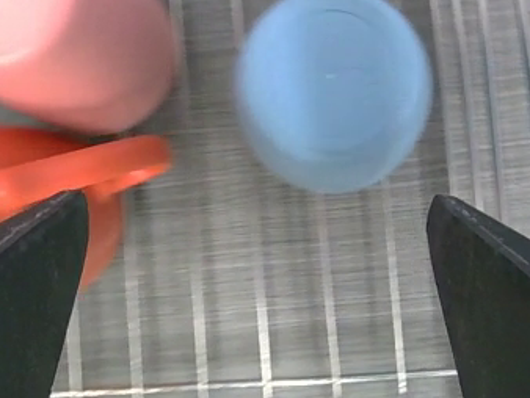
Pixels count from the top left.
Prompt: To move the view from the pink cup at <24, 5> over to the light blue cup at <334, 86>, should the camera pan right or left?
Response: right

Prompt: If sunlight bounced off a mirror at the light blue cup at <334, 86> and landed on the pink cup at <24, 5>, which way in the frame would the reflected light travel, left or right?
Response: left

